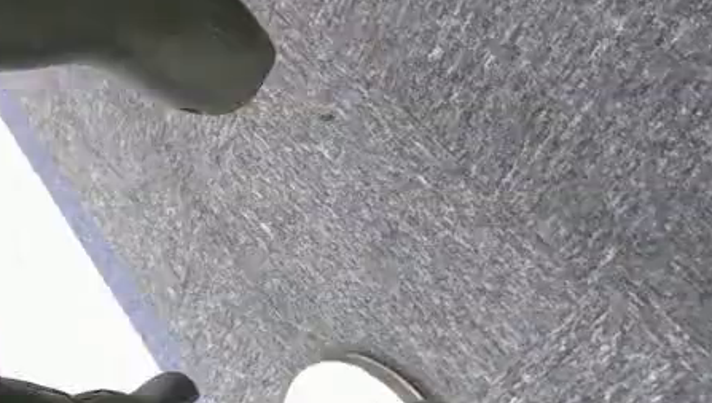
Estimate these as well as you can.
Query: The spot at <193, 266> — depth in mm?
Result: Approximately 1119 mm
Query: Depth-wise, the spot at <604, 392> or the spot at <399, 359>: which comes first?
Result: The spot at <604, 392>
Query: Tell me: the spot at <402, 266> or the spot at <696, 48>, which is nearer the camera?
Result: The spot at <696, 48>
